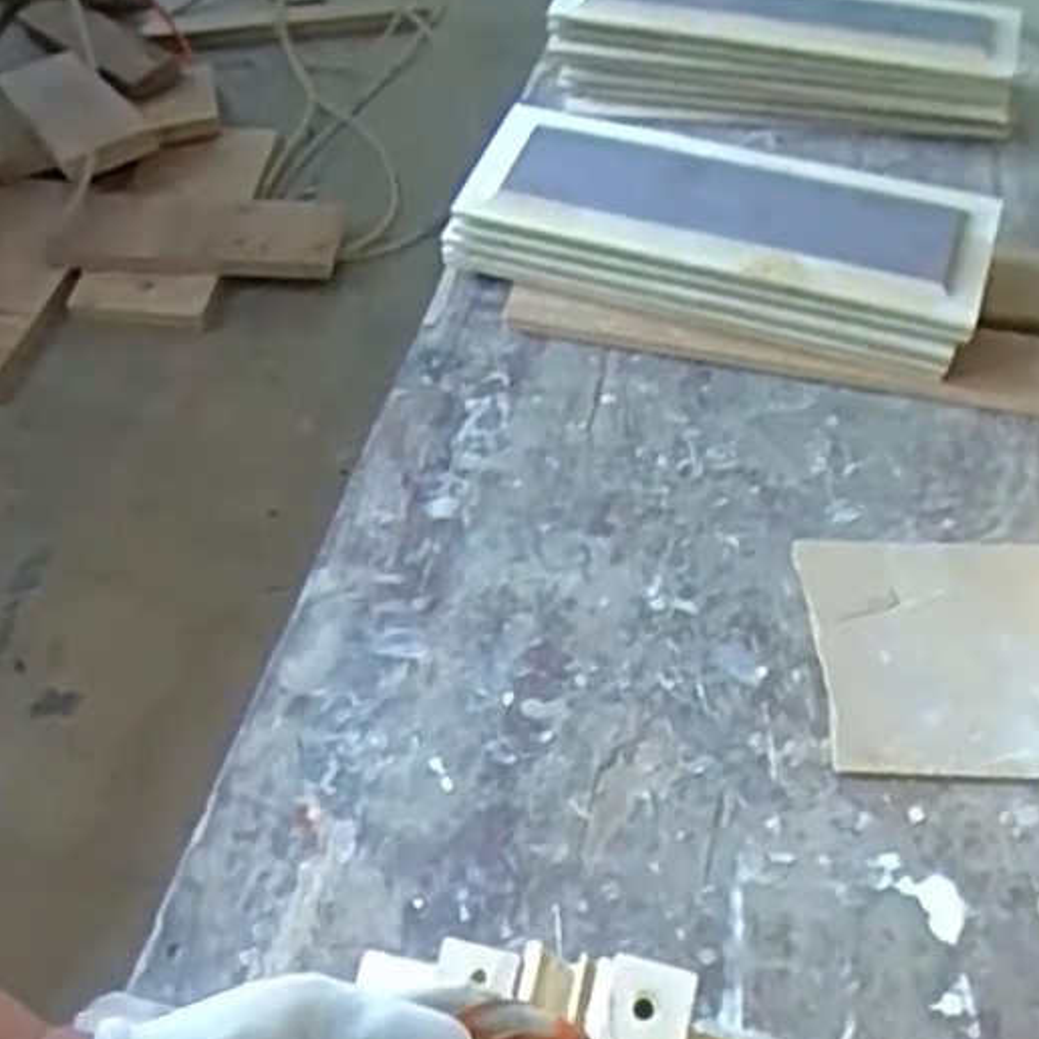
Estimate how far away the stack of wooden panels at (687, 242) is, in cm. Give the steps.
Edges: (461, 186), (985, 291)
True size ≈ 38.0 cm
Apparent size = √((985 - 461)² + (291 - 186)²) = 534 px
Focal length ≈ 1320 px
Depth = focal length · true size / apparent size = 1320 · 38.0 / 534 = 93.9 cm
